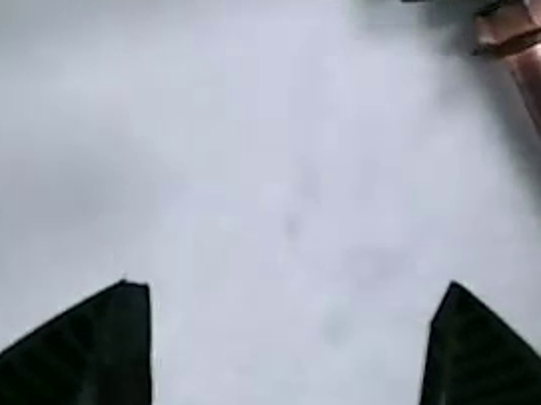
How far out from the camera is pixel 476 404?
0.107 m

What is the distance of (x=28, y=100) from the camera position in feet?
0.645

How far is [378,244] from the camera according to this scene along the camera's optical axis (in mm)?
202

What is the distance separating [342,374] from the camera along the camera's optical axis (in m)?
0.203

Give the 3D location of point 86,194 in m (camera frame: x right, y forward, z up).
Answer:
(-0.041, 0.198, 0.002)

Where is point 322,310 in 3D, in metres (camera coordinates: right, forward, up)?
(0.011, 0.202, -0.024)

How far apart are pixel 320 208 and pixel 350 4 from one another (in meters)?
0.045

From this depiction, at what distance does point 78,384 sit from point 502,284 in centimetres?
12.0

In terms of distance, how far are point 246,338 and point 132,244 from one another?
33mm

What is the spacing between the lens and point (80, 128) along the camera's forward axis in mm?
198

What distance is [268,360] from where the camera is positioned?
202 mm

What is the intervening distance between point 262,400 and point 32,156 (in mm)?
75

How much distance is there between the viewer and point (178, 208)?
199mm

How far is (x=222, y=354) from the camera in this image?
20.2cm

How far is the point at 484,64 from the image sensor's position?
0.202 metres

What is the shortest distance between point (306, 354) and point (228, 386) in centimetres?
1.9

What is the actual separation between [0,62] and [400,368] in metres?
0.112

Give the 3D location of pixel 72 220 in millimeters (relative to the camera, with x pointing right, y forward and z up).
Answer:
(-44, 198, -4)
